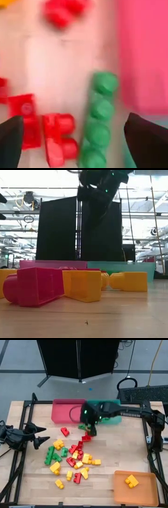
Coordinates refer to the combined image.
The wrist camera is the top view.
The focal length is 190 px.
How far is the long green block near (98, 122) from me, looking through this camera in inches?
=> approx. 9 inches
The spot at pixel (70, 164) — depth in inches?
=> approx. 10 inches
Camera distance of the spot at pixel (95, 49) in inches?
=> approx. 11 inches
what is distance of the spot at pixel (98, 27) to the camera
(in inches)
=> approx. 11 inches
Estimate the camera's range to the spot at pixel (42, 5). (in inches)
=> approx. 11 inches
Is the spot at pixel (119, 118) less than 6.7 inches from the camera? True or false?
=> false
Along the viewing direction, how far away is the spot at pixel (123, 45) in inches?
=> approx. 11 inches
Range to the spot at pixel (2, 28) in inches?
=> approx. 10 inches
